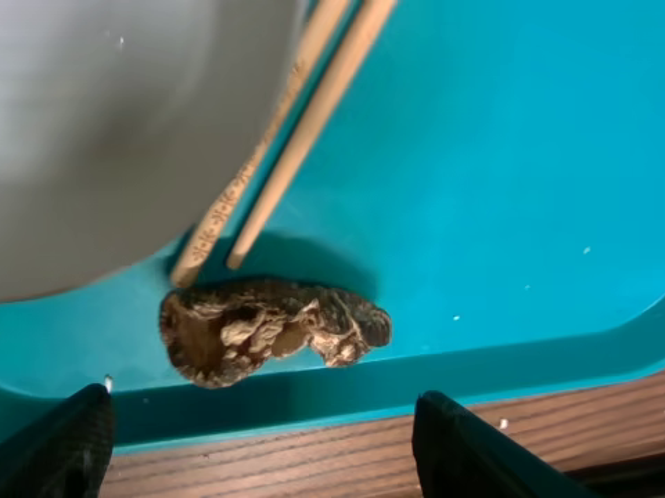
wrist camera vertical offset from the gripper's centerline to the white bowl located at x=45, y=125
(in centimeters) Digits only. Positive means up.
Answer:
5.0
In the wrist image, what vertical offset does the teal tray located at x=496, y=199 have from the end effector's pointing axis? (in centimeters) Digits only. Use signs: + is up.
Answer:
2.2
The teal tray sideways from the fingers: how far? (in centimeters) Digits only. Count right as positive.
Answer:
7.8
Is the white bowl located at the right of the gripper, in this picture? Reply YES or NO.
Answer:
NO
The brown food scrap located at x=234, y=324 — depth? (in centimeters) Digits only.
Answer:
12.7
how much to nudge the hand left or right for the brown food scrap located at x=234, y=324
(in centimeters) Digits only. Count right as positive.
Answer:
-0.8
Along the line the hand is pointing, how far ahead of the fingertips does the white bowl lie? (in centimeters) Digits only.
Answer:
5.0
